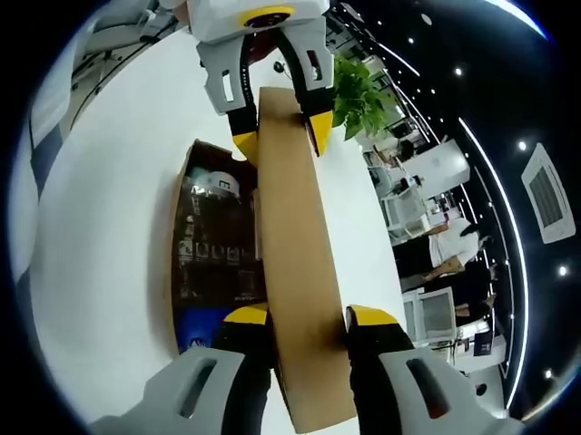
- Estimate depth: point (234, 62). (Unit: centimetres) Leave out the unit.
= 9.3
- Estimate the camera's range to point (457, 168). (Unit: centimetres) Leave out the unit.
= 406.1
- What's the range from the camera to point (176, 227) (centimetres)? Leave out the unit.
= 18.1
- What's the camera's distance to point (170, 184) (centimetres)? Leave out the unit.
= 24.9
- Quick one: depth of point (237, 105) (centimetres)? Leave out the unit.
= 11.9
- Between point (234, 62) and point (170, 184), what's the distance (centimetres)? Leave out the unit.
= 23.3
